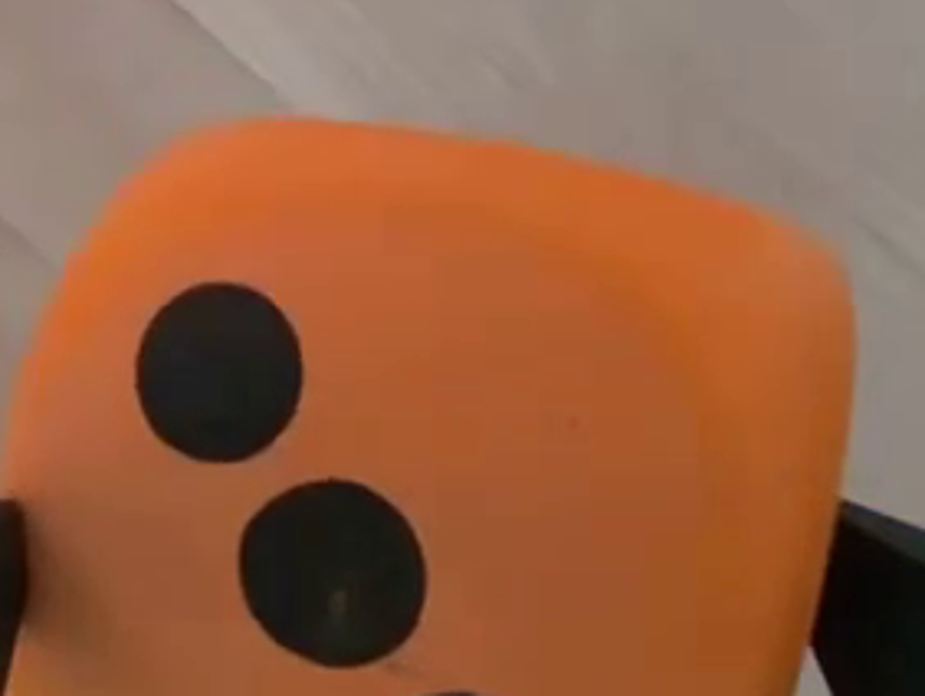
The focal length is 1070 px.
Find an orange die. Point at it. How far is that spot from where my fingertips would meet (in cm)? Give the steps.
Where the fingertips would meet: at (426, 550), depth ~ 10.9 cm
Orange die: at (428, 435), depth ~ 9.5 cm
Ahead = object depth - fingertip depth = 9.5 - 10.9 = -1.4 cm
Right of the fingertips ~ -0.1 cm
Down from the fingertips ~ -1.3 cm
Straight-line distance = sqrt(ahead**2 + right**2 + down**2) = sqrt((-1.4)**2 + (-0.1)**2 + (-1.3)**2) = 1.9 cm
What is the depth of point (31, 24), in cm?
17.5
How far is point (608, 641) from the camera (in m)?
0.093
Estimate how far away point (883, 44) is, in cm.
16.7
